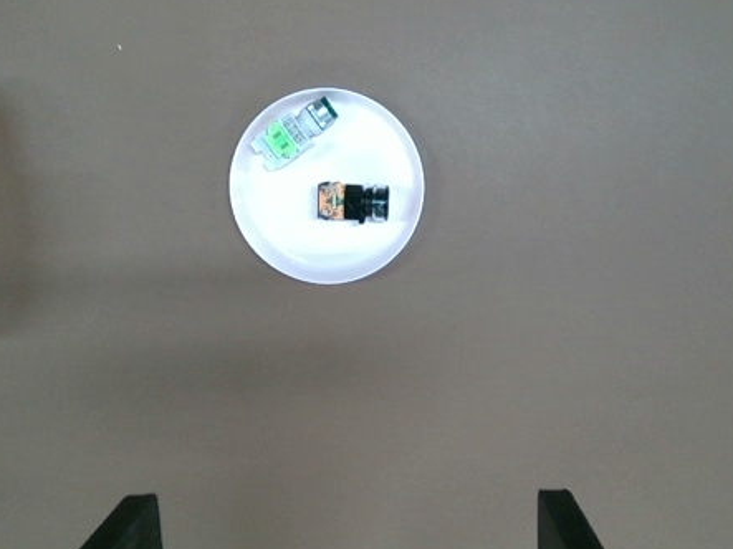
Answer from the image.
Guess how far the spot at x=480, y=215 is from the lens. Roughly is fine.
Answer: 623 mm.
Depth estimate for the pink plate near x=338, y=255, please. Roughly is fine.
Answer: 631 mm.
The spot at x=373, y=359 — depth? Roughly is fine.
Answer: 649 mm.
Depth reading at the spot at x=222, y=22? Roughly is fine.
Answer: 604 mm.
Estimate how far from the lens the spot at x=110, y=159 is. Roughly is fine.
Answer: 628 mm.
